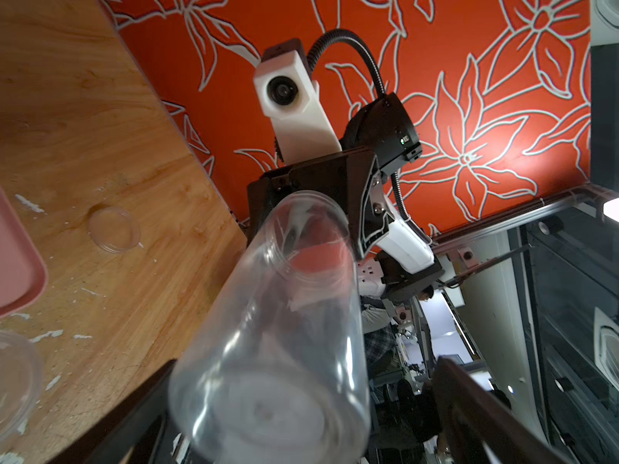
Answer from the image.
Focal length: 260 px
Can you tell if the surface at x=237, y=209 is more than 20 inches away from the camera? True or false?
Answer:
true
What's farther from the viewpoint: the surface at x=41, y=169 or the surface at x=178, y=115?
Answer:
the surface at x=178, y=115
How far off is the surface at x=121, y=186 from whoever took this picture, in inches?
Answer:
approximately 16.6 inches
